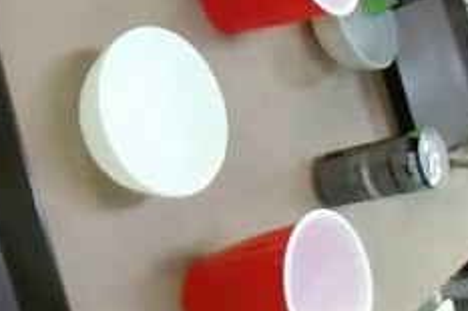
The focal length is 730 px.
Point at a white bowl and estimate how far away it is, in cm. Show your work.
Location: (155, 117)
Edges: (152, 27), (152, 193)
Size in pixels = 193 - 27 = 166 px
Real size ≈ 10.9 cm
Distance = focal length × real size / size in pixels = 730 × 10.9 / 166 = 47.9 cm
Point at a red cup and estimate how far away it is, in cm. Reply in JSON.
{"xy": [288, 287], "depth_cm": 42.3}
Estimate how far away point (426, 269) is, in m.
0.770
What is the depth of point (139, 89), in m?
0.455
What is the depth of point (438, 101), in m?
0.887
